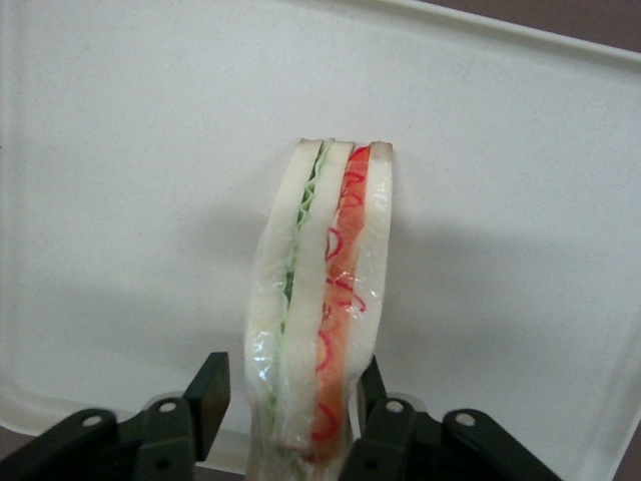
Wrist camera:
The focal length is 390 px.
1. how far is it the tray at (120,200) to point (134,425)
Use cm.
13.6 cm
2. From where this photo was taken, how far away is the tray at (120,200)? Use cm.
20.4 cm
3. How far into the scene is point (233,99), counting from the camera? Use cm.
19.1 cm
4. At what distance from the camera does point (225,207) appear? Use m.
0.204 m
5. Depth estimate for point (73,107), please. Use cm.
19.4 cm
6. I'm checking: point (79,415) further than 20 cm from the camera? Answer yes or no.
No
